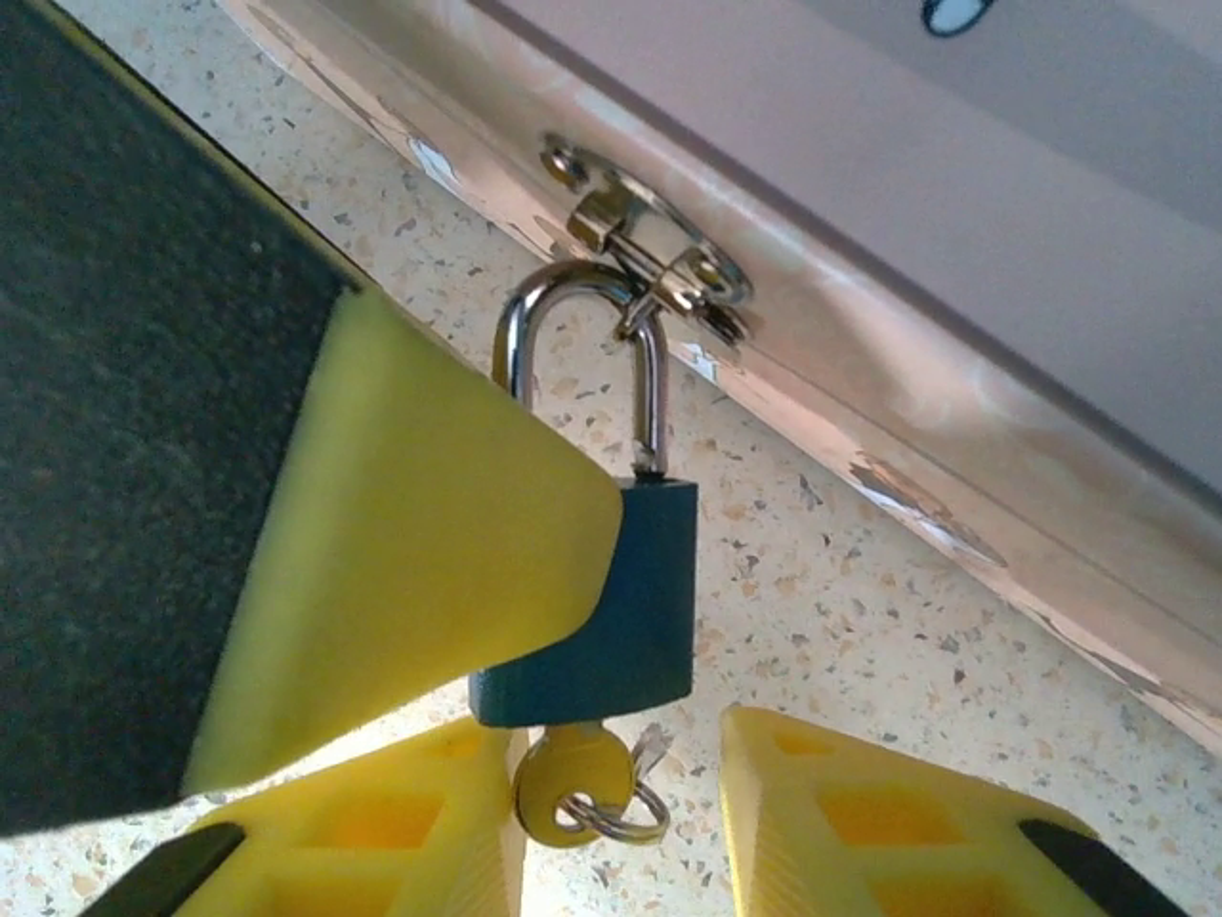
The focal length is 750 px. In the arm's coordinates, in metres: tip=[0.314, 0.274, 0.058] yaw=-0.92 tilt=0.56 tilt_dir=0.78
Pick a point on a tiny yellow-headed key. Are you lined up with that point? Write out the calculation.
Tiny yellow-headed key: at (569, 780)
Where the gripper would land: (624, 744)
Gap right in the image ≈ -0.005 m
Gap up in the image ≈ -0.002 m
Image right, in the arm's axes = (cos(yaw), sin(yaw)) = (cos(-0.92), sin(-0.92)) = (0.606, -0.796)
Image up, in the arm's axes = (-sin(yaw), cos(yaw)) = (0.796, 0.606)
Move = gap right · image right + gap up · image up = -0.005 · (0.606, -0.796) + (-0.002) · (0.796, 0.606) = (-0.005, 0.003) m
Goal = tip + move = (0.314, 0.274) + (-0.005, 0.003) = (0.309, 0.277) m
Length of the move = √((-0.005)² + 0.003²) = 0.006 m
Lined up (within 0.02 m)? 0.006 < 0.02, so yes
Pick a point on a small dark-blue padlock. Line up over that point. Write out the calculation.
Small dark-blue padlock: at (608, 604)
Where the gripper would land: (624, 744)
Gap right in the image ≈ 0.000 m
Gap up in the image ≈ 0.018 m
Image right, in the arm's axes = (cos(yaw), sin(yaw)) = (cos(-0.92), sin(-0.92)) = (0.606, -0.796)
Image up, in the arm's axes = (-sin(yaw), cos(yaw)) = (0.796, 0.606)
Move = gap right · image right + gap up · image up = 0.000 · (0.606, -0.796) + 0.018 · (0.796, 0.606) = (0.014, 0.011) m
Goal = tip + move = (0.314, 0.274) + (0.014, 0.011) = (0.328, 0.285) m
Length of the move = √(0.014² + 0.011²) = 0.018 m
Lined up before the move (within 0.02 m)? 0.018 < 0.02, so yes
